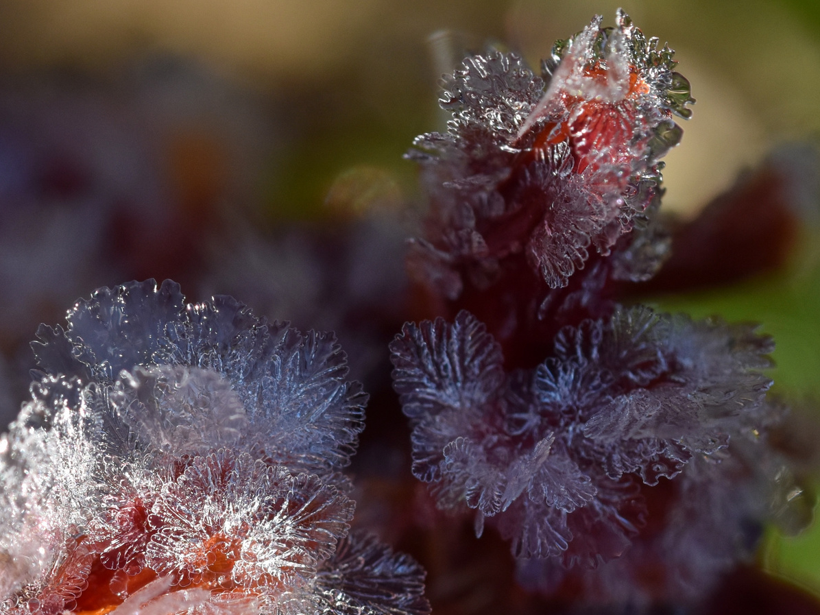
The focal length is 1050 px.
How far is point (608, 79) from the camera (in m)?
0.02
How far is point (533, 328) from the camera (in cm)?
2.4
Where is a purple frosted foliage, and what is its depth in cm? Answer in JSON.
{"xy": [172, 507], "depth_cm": 2.1}
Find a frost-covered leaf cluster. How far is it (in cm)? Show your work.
Pixel: (559, 339)
Edges: (511, 55), (635, 600)
Size in the image = √((635 − 511)² + (600 − 55)²) = 559 px
Actual size ≈ 1.2 cm
Distance = focal length × actual size ÷ size in the image = 1050 × 1.2 ÷ 559 = 2.3 cm
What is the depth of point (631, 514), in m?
0.02
